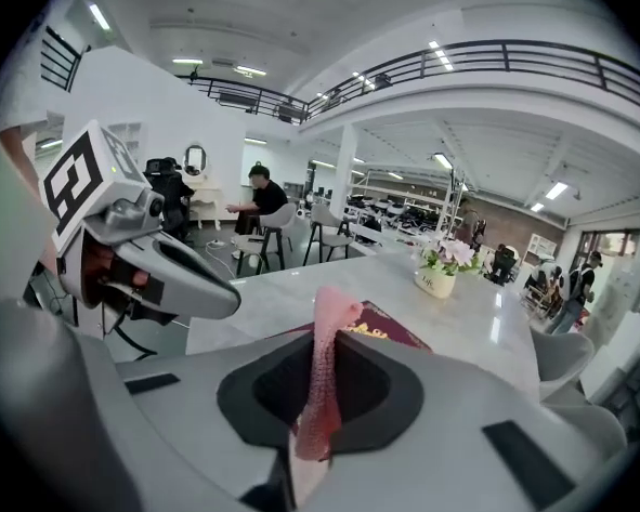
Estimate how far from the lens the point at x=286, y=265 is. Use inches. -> I'd estimate 81.1 inches.
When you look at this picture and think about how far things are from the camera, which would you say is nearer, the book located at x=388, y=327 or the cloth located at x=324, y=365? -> The cloth, it seems.
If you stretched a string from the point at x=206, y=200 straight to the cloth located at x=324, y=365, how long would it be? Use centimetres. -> They're about 340.9 centimetres apart.
